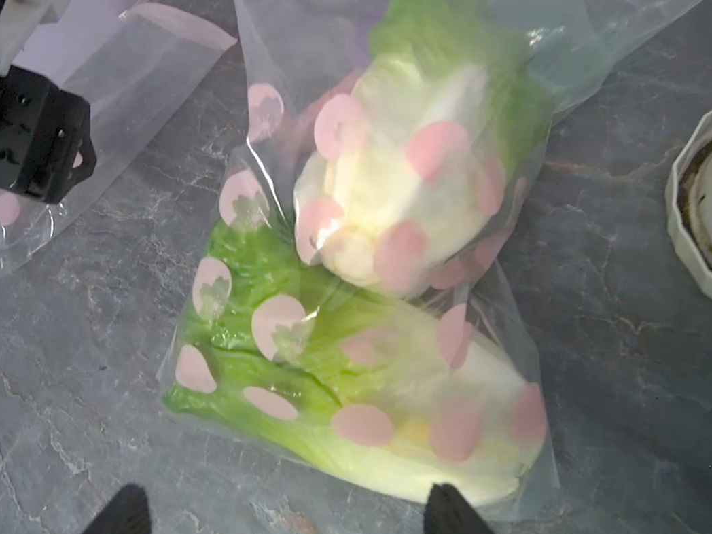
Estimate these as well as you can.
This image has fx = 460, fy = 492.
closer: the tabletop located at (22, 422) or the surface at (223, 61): The tabletop located at (22, 422)
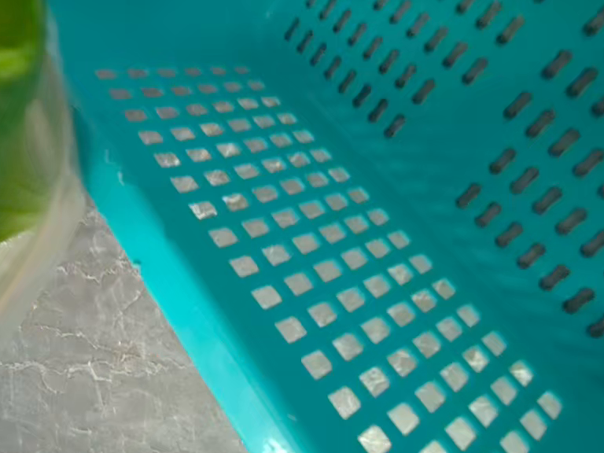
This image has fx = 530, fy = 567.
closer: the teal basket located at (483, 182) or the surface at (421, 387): The surface at (421, 387)
